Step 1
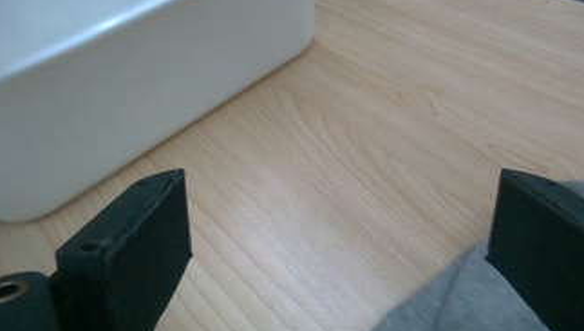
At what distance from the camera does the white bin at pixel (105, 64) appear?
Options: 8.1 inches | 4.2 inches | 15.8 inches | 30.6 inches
8.1 inches
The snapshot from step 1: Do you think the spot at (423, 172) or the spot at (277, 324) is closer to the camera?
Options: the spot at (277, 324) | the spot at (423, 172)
the spot at (277, 324)
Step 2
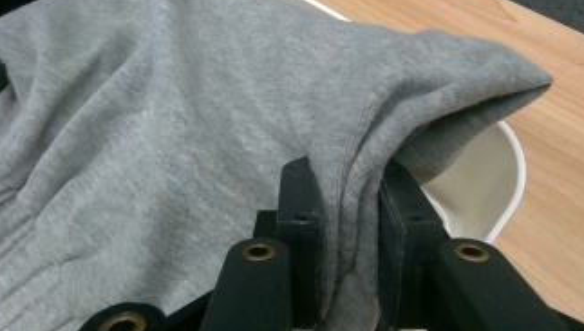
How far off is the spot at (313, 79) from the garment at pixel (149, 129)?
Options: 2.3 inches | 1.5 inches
2.3 inches
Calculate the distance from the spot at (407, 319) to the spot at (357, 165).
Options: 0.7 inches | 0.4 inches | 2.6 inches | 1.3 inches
1.3 inches
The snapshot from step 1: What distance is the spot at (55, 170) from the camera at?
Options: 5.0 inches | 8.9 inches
8.9 inches
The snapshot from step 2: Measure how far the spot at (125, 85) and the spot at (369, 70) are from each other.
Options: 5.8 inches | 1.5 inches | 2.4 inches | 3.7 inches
3.7 inches
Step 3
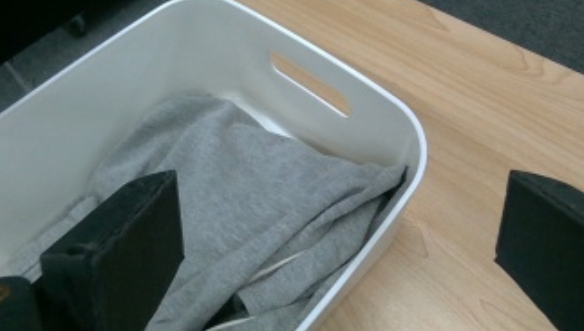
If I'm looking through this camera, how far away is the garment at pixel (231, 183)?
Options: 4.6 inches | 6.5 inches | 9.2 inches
9.2 inches
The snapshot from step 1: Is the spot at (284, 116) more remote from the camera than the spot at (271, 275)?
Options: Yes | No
Yes
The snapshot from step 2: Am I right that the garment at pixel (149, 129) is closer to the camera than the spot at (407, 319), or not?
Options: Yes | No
No
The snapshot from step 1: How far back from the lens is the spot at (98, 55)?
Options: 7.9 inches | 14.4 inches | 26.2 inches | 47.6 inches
7.9 inches
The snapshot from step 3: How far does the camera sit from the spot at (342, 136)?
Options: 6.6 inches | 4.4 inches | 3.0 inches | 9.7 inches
9.7 inches
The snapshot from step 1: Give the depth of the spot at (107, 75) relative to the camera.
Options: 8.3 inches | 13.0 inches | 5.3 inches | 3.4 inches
8.3 inches
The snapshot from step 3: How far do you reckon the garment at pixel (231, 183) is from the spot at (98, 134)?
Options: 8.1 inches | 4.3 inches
4.3 inches
